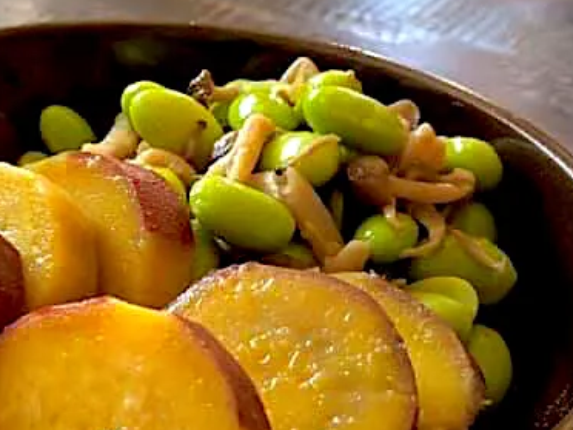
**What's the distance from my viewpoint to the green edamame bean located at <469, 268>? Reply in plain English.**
Estimated at 35.1 centimeters.

